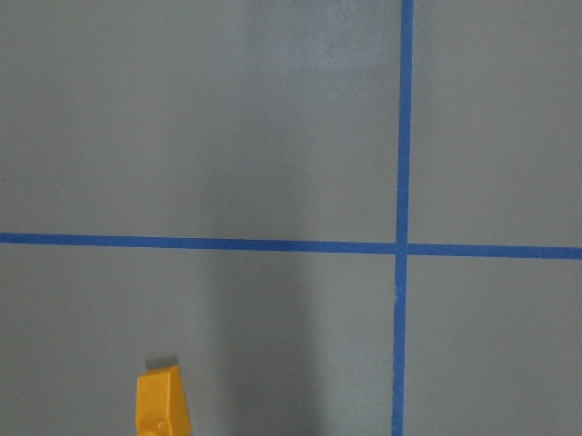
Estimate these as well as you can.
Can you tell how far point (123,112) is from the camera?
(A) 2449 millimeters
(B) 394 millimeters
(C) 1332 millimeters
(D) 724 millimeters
(B) 394 millimeters
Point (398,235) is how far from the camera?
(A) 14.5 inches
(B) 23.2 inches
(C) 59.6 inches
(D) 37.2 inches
(A) 14.5 inches
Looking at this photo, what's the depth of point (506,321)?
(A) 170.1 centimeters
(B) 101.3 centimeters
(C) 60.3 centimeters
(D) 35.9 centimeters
(D) 35.9 centimeters
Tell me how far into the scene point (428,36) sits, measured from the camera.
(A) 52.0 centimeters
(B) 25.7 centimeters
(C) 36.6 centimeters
(C) 36.6 centimeters
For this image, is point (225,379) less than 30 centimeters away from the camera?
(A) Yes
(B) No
(B) No
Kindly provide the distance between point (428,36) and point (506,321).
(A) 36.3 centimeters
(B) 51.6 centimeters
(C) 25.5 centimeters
(C) 25.5 centimeters
